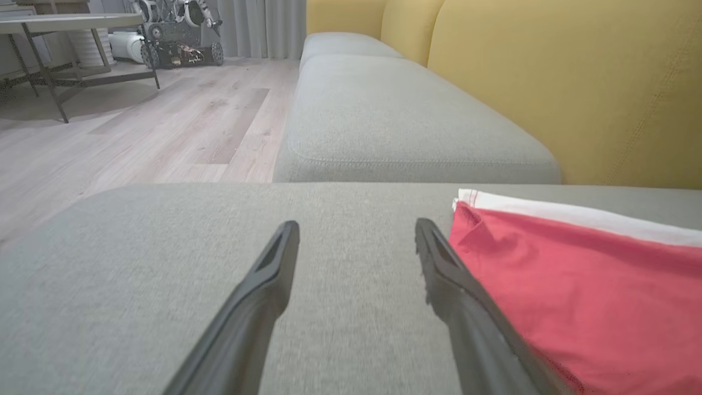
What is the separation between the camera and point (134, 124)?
146.1 cm

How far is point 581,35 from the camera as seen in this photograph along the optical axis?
0.570 meters

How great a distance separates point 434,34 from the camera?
4.394 ft

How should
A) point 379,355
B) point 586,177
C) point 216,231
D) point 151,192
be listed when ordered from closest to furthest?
point 379,355
point 216,231
point 151,192
point 586,177

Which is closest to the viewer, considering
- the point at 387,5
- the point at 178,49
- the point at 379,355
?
the point at 379,355

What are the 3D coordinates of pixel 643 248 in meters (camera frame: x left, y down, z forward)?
(-0.224, 0.039, 0.213)

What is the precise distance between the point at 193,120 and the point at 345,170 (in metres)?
1.361

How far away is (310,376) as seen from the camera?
0.163 m

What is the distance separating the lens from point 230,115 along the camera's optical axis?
1633 millimetres

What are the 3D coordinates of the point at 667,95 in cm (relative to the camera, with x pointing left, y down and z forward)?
(-50.4, -16.3, 43.7)

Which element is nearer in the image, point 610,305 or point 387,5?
point 610,305

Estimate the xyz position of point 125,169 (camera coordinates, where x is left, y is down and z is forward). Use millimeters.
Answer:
(840, -106, 1087)

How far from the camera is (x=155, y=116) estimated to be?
1565mm

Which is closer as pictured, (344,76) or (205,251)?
(205,251)

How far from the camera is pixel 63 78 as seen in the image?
6.546 ft

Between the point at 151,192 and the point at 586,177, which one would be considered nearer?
the point at 151,192

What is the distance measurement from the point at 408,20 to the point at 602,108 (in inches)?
56.44

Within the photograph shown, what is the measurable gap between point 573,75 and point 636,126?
0.171 metres

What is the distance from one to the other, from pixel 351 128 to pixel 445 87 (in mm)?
500

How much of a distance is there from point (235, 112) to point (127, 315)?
1.679 m

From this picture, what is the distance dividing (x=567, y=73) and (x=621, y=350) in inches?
25.28

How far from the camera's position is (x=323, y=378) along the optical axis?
162mm

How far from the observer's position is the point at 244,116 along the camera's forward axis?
163.0cm
